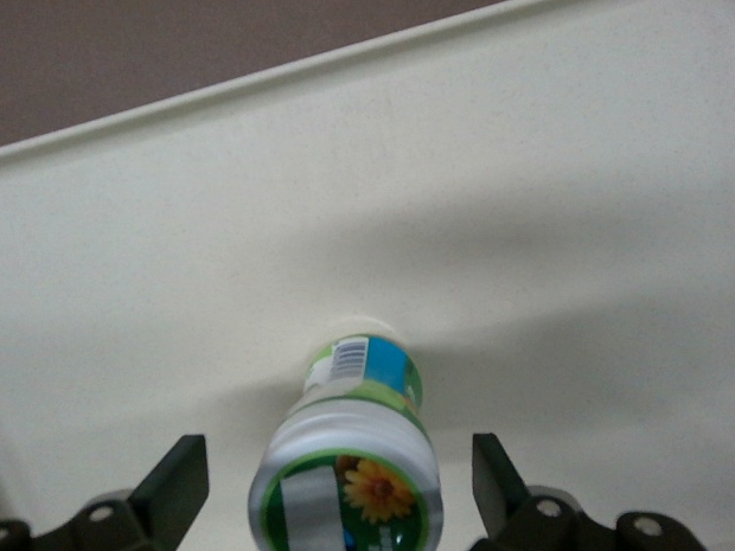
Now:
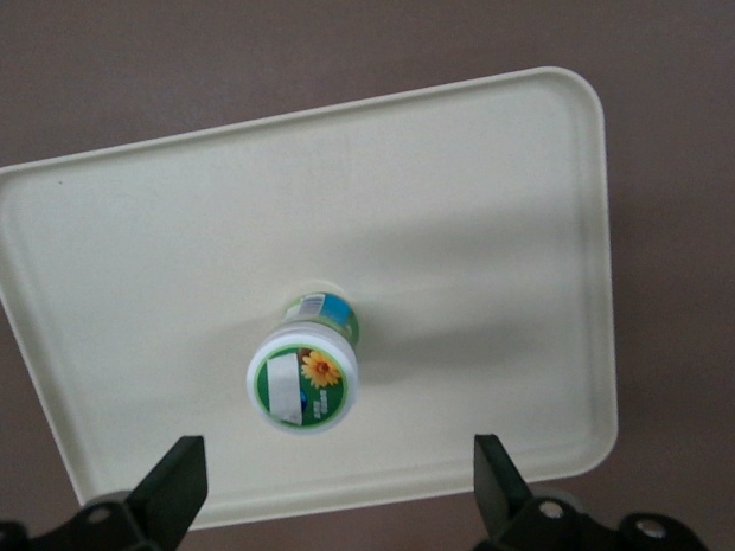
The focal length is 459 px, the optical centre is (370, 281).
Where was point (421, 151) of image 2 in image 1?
[504, 106]
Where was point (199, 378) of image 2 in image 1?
hidden
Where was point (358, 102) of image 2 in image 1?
[403, 36]
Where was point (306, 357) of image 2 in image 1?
[351, 471]
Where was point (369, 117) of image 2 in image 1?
[420, 60]
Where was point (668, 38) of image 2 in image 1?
out of view
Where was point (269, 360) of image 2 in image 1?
[285, 480]
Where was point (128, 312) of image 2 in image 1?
[87, 377]
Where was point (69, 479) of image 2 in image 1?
out of view
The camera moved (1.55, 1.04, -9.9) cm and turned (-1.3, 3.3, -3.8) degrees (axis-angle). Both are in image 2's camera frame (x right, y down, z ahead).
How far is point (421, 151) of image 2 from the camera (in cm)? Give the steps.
In image 1: (504, 106)
Lens distortion: small
Corrected for the turn = (504, 106) rotated by (1.3, -3.3, 3.8) degrees = (488, 105)
Shift in x = 488 - 421 = 67 px
Pixels from centre = 488 - 370 = 118 px
Depth = (focal length · move right - pixels from centre · move ahead) / shift = (459 · 1.55 - 118 · (-9.9)) / 67 = (711.45 - (-1168.2)) / 67 = 1879.65 / 67 = 28.1 cm
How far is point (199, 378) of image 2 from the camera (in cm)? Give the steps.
In image 1: hidden, so can't triangulate
Depth by eye ≈ 31.1 cm
